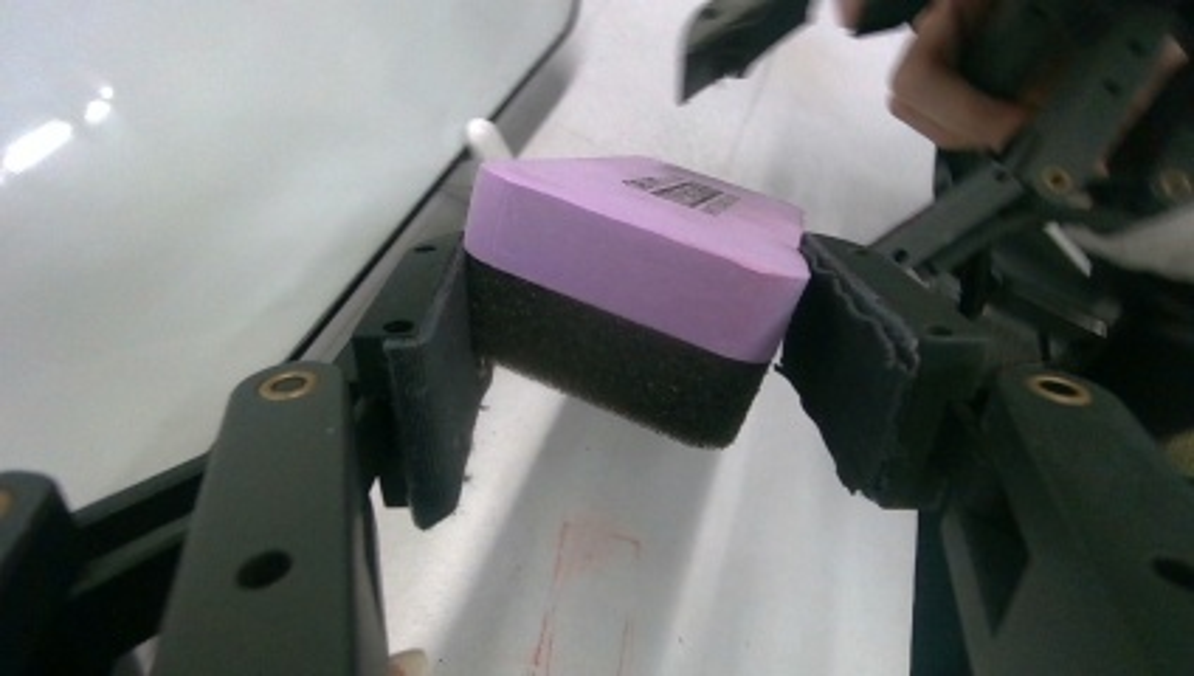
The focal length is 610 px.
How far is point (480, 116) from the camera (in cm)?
20.9
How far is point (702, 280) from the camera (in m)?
0.087
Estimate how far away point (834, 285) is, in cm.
9.4
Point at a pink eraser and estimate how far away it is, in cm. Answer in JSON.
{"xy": [649, 240], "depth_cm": 8.7}
